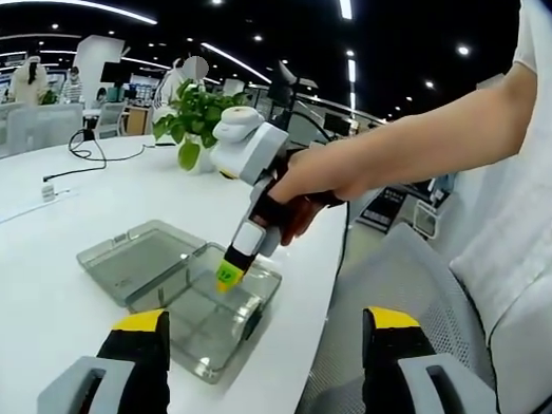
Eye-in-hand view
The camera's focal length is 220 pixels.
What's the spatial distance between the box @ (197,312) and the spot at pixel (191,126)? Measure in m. 0.576 m.
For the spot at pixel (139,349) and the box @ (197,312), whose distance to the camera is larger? The box @ (197,312).
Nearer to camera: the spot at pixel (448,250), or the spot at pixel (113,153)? The spot at pixel (113,153).
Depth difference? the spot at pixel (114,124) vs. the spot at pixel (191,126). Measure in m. 1.625 m.
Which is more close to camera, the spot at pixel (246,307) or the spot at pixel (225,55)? The spot at pixel (246,307).
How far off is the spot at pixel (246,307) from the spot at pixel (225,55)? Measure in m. 5.879 m.
